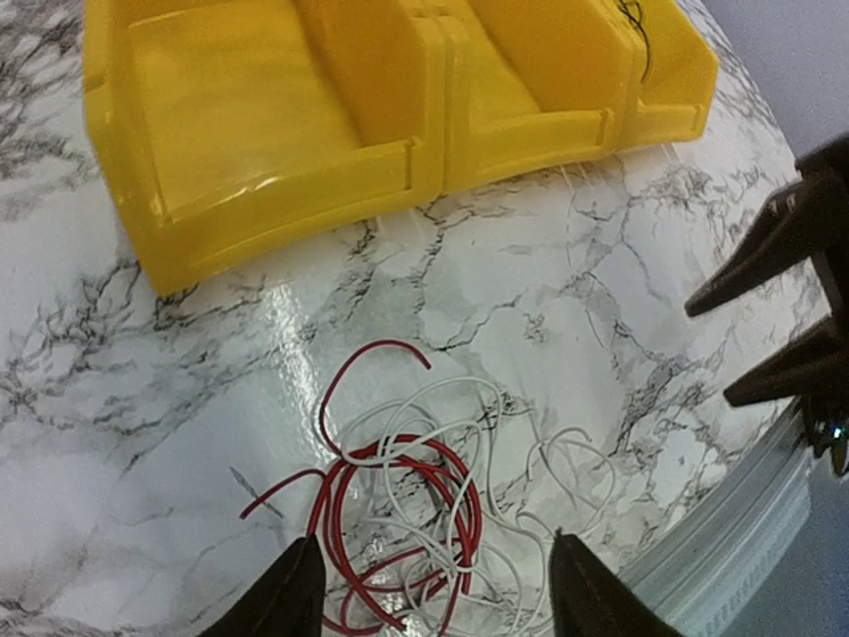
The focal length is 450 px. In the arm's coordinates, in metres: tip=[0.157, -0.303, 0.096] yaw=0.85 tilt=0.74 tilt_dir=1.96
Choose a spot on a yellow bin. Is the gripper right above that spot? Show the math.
Yellow bin: pixel (265, 120)
Spot straight below the gripper: (359, 501)
Gap right in the image ≈ -0.050 m
Gap up in the image ≈ 0.169 m
Image right, in the arm's axes = (cos(yaw), sin(yaw)) = (cos(0.85), sin(0.85)) = (0.660, 0.751)
Image up, in the arm's axes = (-sin(yaw), cos(yaw)) = (-0.751, 0.660)
Move = gap right × image right + gap up × image up = -0.050 × (0.660, 0.751) + 0.169 × (-0.751, 0.660) = (-0.160, 0.074) m
Goal = tip + move = (0.157, -0.303) + (-0.160, 0.074) = (-0.003, -0.229) m
Length of the move = √((-0.160)² + 0.074²) = 0.176 m
Lined up (within 0.02 m)? 0.176 ≥ 0.02, so no
